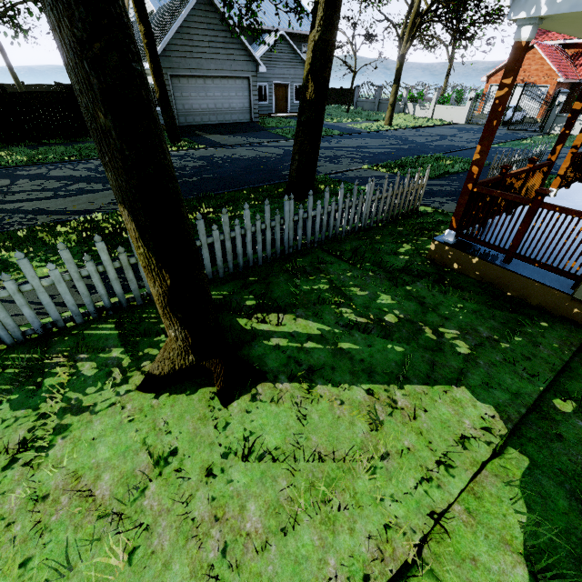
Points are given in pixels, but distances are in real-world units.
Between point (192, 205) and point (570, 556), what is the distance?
26.7ft

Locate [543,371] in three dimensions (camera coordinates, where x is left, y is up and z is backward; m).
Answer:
(-2.75, -0.88, -3.17)

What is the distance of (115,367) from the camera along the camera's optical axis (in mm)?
3189

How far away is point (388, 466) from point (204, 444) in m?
1.55

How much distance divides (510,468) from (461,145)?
1858cm

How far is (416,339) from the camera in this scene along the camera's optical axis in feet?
11.6

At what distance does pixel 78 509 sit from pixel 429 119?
1304 inches

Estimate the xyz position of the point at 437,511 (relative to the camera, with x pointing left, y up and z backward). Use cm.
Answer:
(-107, -160, -211)

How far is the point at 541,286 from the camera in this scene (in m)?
3.97

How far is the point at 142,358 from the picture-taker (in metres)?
3.30

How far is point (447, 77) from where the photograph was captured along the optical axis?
3878 centimetres

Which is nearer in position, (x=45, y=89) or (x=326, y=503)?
(x=326, y=503)

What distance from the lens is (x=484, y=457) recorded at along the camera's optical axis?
2.42m

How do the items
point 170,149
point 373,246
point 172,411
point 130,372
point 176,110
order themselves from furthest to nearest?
point 176,110 → point 170,149 → point 373,246 → point 130,372 → point 172,411

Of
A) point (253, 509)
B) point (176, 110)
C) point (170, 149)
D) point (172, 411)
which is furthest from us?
point (176, 110)

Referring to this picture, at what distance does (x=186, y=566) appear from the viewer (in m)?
1.86

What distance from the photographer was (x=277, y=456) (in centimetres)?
242

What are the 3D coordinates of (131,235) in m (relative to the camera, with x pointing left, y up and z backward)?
(1.19, 0.42, -2.17)

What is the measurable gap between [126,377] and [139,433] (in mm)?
718

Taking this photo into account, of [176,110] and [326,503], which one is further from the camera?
[176,110]

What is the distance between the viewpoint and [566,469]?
7.86 feet

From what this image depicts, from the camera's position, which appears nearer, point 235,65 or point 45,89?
point 235,65

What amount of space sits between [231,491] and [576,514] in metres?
2.56
